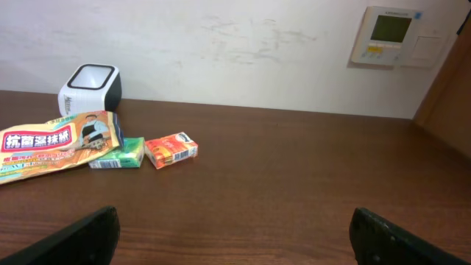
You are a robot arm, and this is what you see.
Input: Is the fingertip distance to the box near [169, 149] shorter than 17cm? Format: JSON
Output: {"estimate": false}
